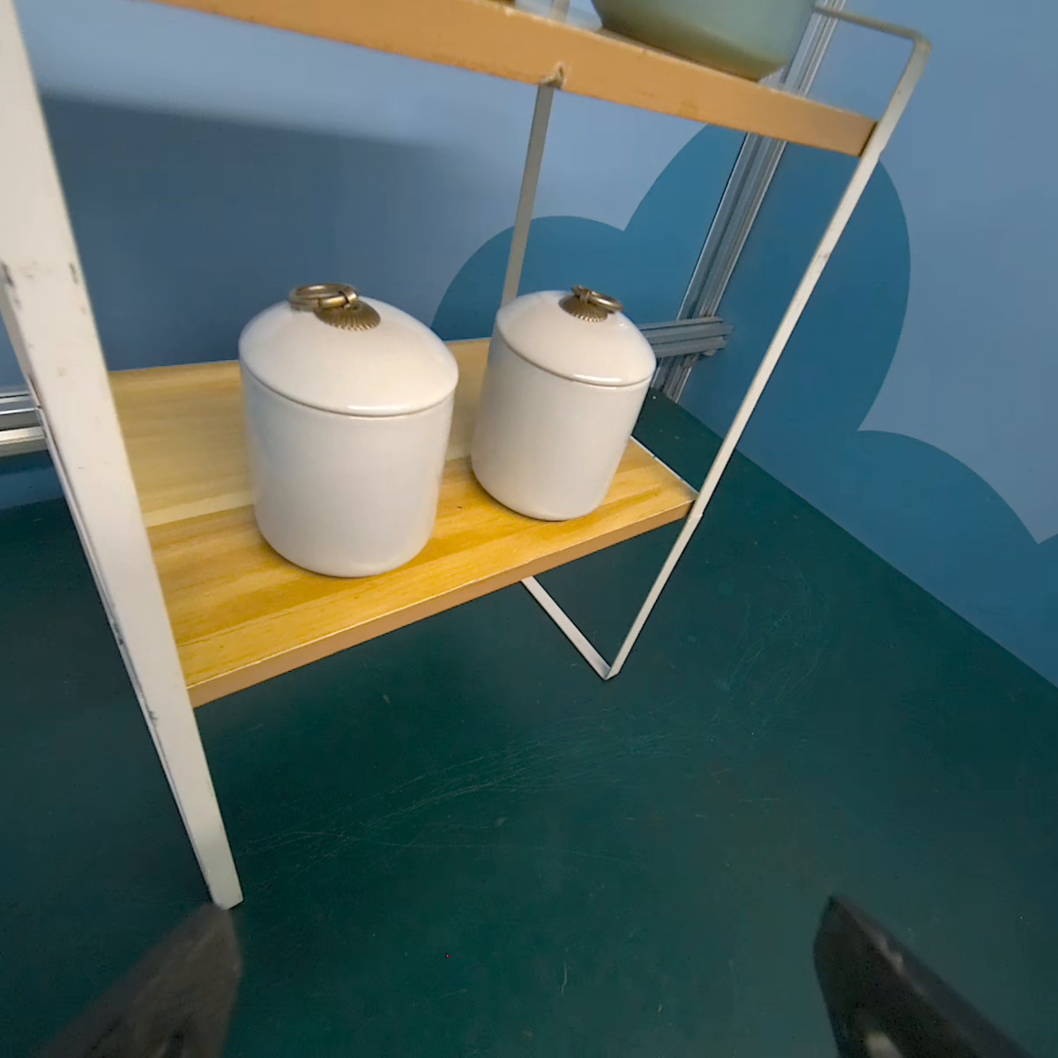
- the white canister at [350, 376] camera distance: 18.7 cm
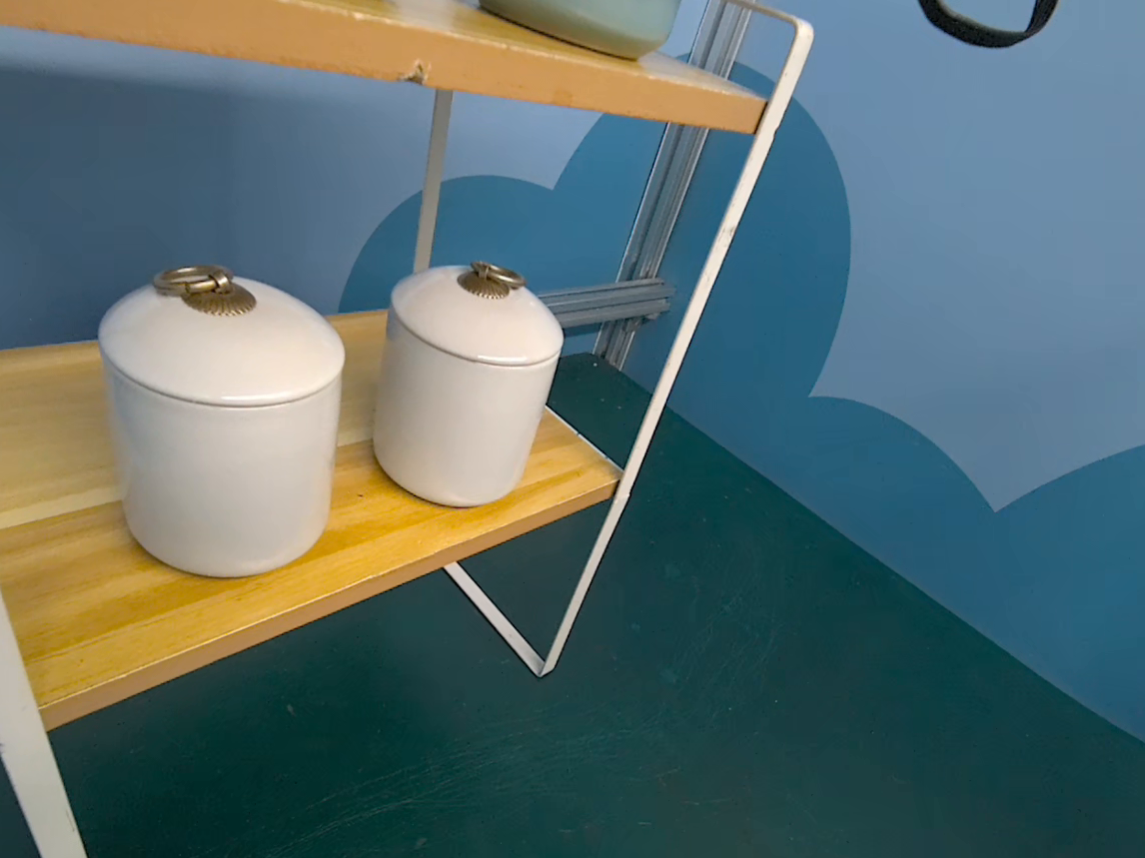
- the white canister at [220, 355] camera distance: 19.9 cm
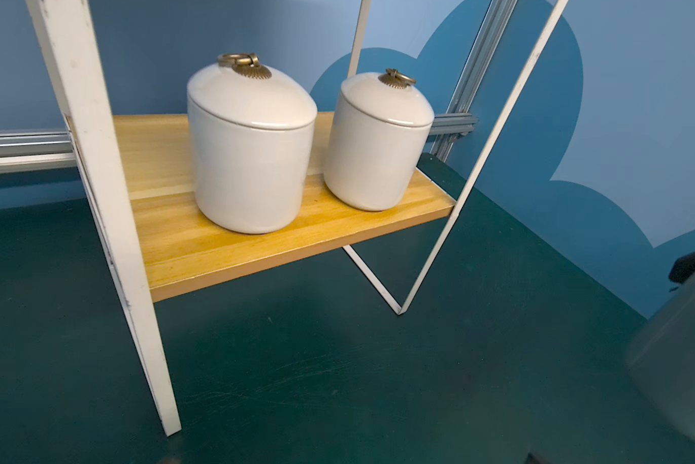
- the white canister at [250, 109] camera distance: 17.8 cm
